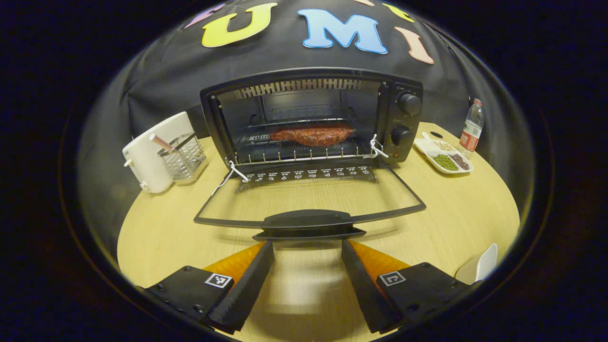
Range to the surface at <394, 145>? 0.230 m.
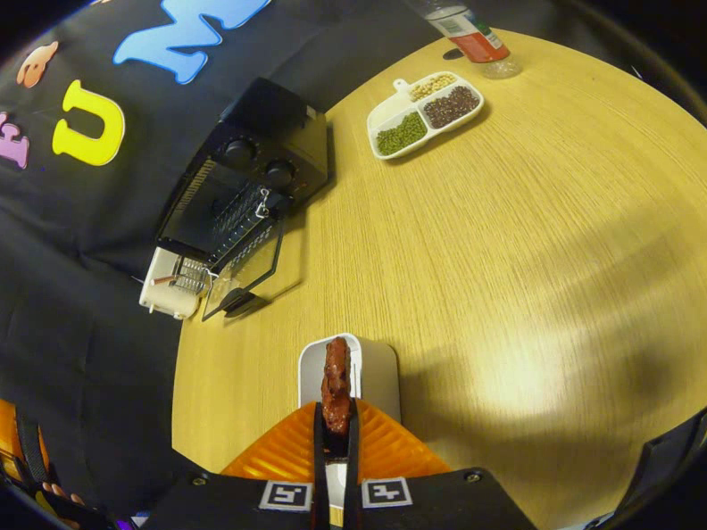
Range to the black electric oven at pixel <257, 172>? 0.343 m.
